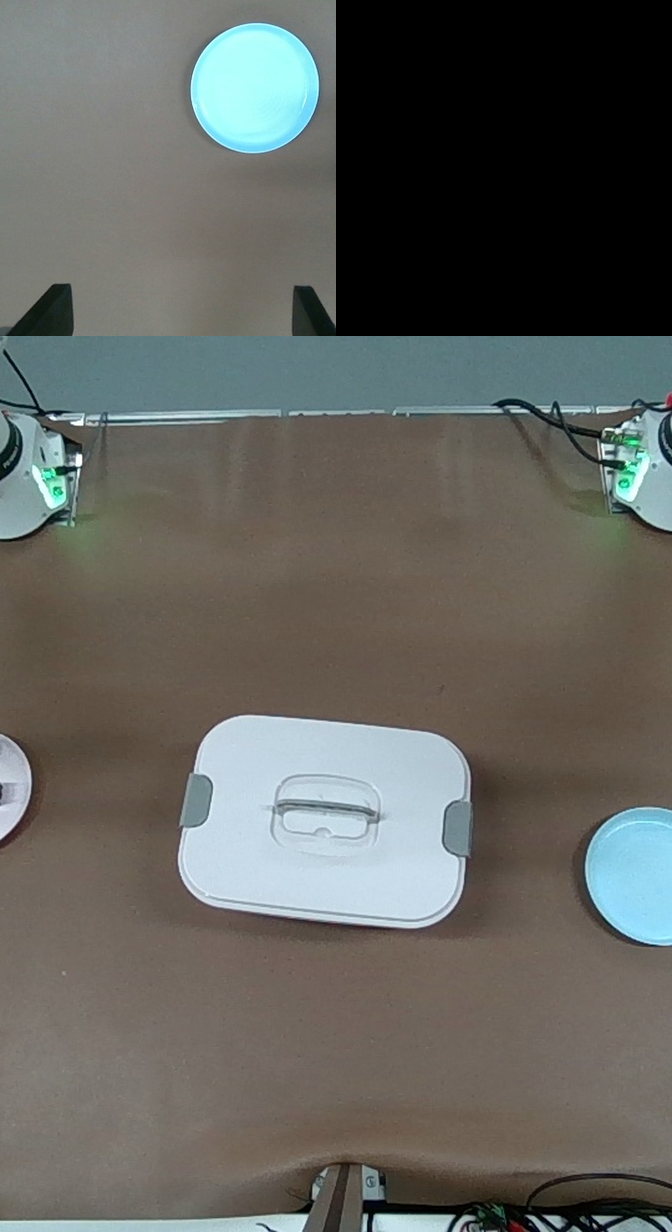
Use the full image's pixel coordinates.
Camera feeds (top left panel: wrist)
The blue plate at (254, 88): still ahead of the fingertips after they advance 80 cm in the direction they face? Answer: nope
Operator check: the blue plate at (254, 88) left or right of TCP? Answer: right
